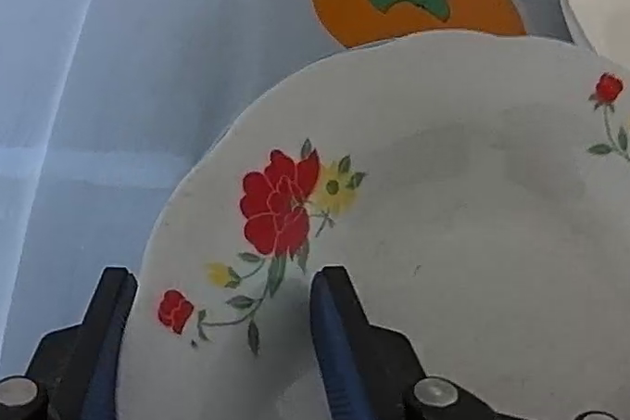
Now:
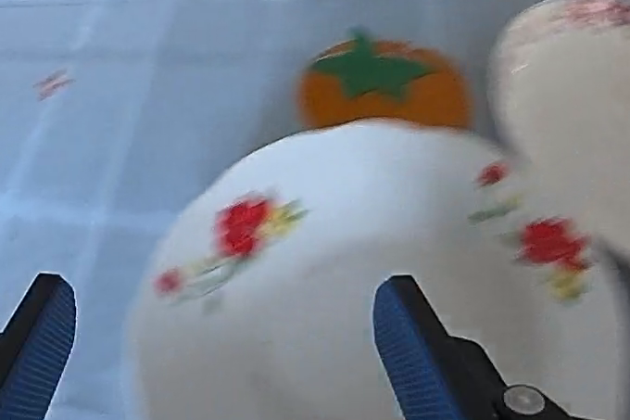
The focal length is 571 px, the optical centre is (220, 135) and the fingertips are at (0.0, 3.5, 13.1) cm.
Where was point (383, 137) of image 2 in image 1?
[475, 43]
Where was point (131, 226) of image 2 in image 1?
[80, 172]
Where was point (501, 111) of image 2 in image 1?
[575, 30]
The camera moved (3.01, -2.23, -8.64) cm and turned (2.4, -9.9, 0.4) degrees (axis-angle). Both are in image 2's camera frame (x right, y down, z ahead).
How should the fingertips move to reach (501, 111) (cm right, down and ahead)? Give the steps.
Match in image 1: (575, 30)
Lens distortion: too large to triangulate
Depth by eye ≈ 24.7 cm
Right of the camera ≈ 13.3 cm
Down from the camera ≈ -1.1 cm
From the fingertips = (right, down, depth) - fingertips = (13.3, -1.1, 24.7) - (0.0, 3.5, 13.1) = (13.3, -4.6, 11.6) cm
Would the fingertips close on that exact spot? no
